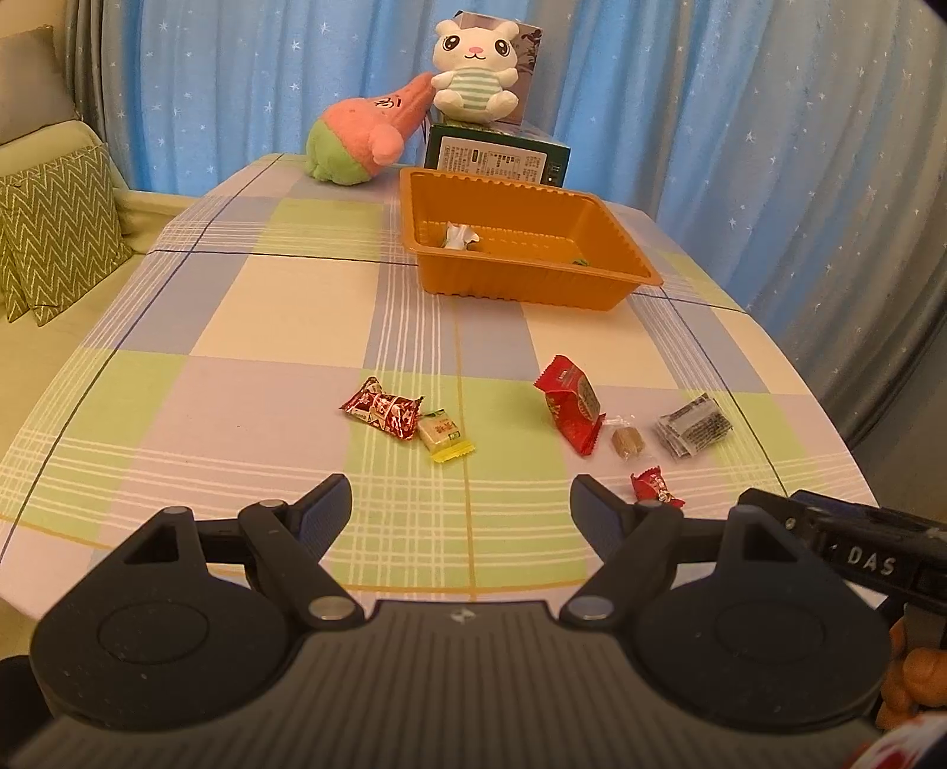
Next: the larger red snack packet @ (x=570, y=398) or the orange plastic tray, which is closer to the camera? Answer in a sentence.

The larger red snack packet is in front.

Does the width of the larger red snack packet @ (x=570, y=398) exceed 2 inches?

no

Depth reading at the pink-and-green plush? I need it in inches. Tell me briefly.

Around 22.4 inches.

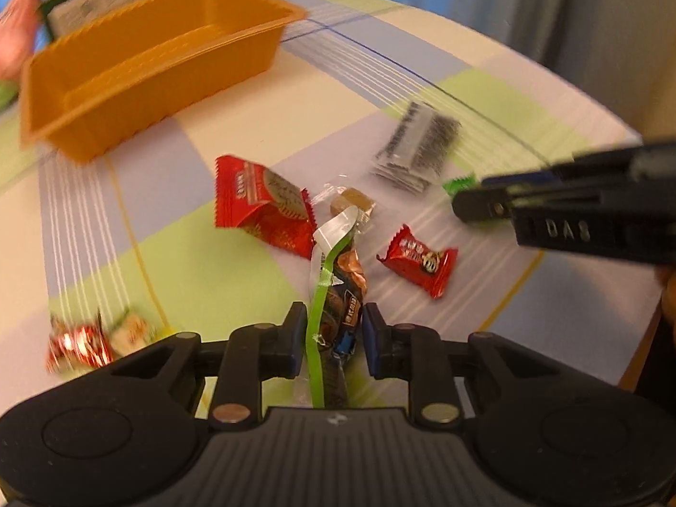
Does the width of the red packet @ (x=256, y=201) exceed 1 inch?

yes

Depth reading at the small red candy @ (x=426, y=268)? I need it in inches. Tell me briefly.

Around 7.0 inches.

